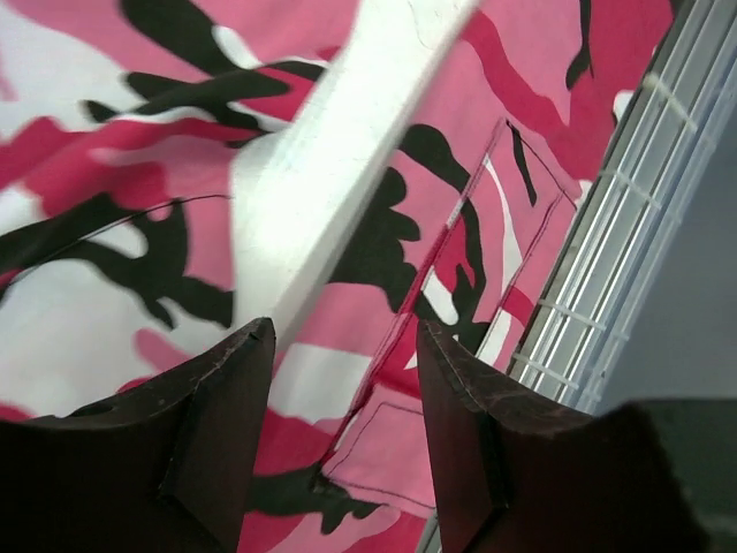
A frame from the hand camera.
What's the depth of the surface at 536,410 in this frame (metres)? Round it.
0.08 metres

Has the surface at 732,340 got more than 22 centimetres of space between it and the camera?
Yes

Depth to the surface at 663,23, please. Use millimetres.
307 millimetres

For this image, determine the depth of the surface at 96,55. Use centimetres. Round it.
17 centimetres

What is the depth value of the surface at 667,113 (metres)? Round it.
0.33 metres

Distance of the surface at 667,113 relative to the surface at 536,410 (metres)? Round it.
0.35 metres

